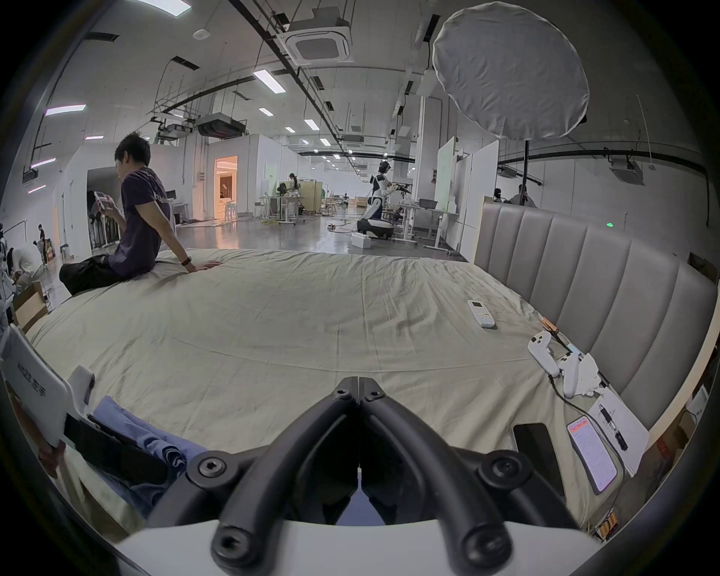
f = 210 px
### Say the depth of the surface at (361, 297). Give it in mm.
615 millimeters.

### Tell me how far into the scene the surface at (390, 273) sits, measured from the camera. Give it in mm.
821 millimeters.

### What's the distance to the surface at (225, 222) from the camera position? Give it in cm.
519.3 centimeters.

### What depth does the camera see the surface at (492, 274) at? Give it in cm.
86.7 centimeters.

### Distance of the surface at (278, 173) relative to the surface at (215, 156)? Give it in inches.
96.4 inches.

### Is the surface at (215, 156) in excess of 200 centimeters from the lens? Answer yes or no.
Yes.

